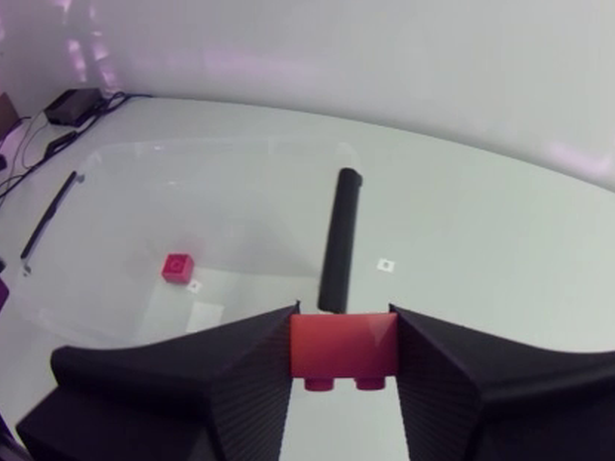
Looking through the camera, the black handle @ (337, 243) is about 19.1 cm away.
The black handle @ (337, 243) and the red brick @ (344, 352) sit about 10.3 cm from each other.
From where the picture was taken, the red brick @ (344, 352) is about 9.2 cm away.
The spot at pixel (300, 398) sits 30.3 cm from the camera.
Measured from the camera, the farther of the spot at pixel (365, 2) and the spot at pixel (485, 381) is the spot at pixel (365, 2).
